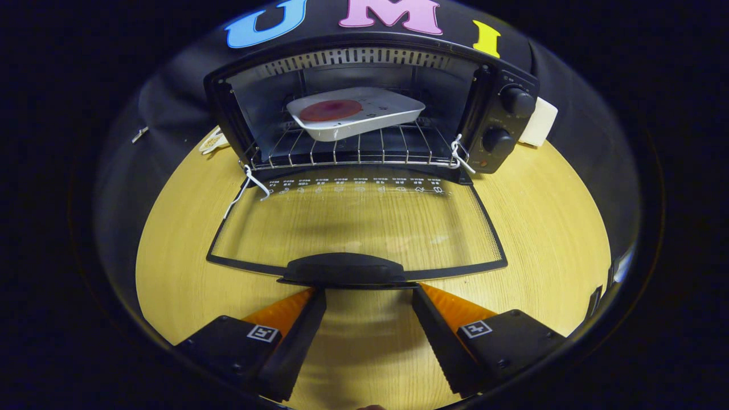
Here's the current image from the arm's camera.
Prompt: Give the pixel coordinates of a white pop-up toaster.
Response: No white pop-up toaster visible

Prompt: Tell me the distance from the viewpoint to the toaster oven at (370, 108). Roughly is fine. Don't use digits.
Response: One hundred ninety-one millimetres

